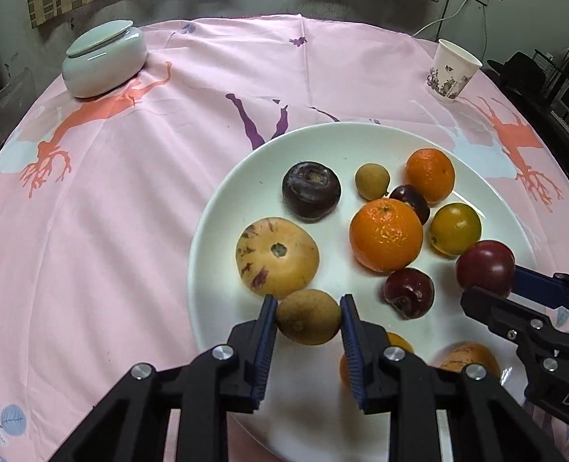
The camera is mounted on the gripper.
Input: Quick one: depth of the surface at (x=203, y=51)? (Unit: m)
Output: 0.333 metres
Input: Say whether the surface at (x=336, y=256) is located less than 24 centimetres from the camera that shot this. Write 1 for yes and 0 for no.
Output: 1
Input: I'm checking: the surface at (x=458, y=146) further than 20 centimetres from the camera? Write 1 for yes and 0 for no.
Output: 1
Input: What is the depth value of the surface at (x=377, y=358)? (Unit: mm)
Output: 76 millimetres
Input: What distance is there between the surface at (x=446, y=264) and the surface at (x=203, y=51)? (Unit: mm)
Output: 413 millimetres
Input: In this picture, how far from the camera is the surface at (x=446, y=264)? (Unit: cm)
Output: 18.0 centimetres
